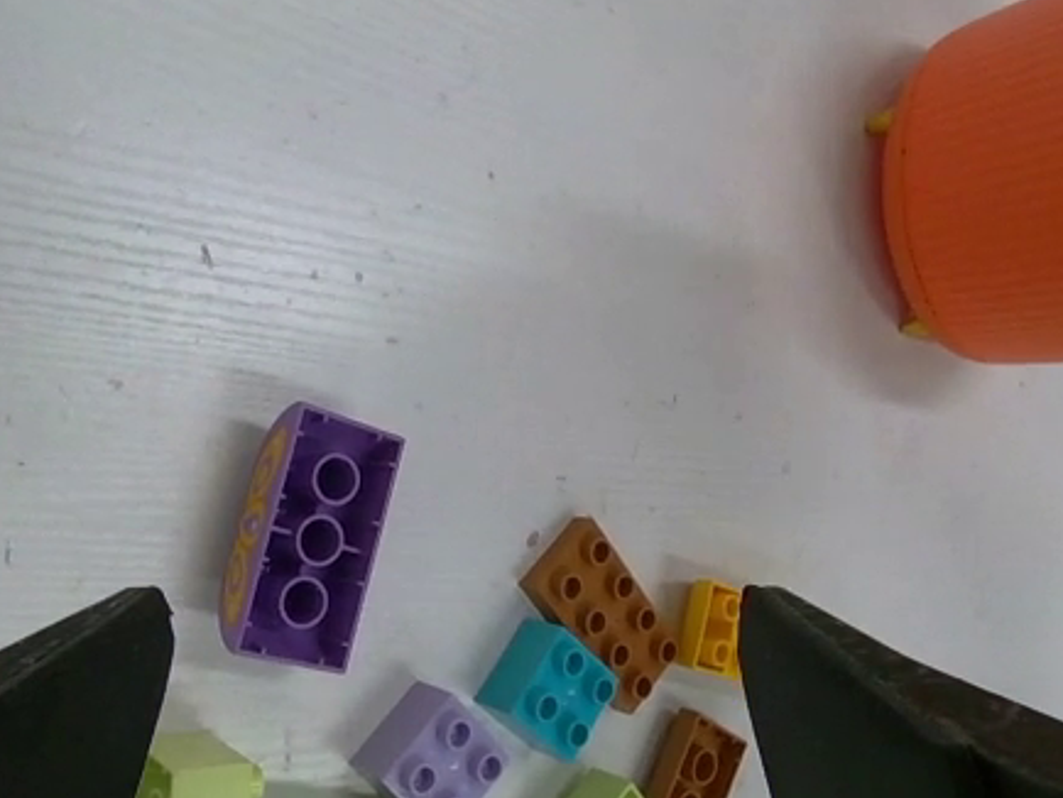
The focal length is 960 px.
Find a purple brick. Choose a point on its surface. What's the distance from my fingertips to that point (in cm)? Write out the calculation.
Where the fingertips would meet: pixel (446, 608), depth ≈ 14.9 cm
Purple brick: pixel (322, 478), depth ≈ 25.1 cm
Forward = object depth - fingertip depth = 25.1 - 14.9 = 10.2 cm
Right of the fingertips ≈ -3.7 cm
Down from the fingertips ≈ -2.3 cm
Straight-line distance = √(forward² + right² + down²) = √(10.2² + (-3.7)² + (-2.3)²) = 11.1 cm
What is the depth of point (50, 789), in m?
0.111
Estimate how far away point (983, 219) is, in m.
0.360
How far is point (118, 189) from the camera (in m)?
0.230
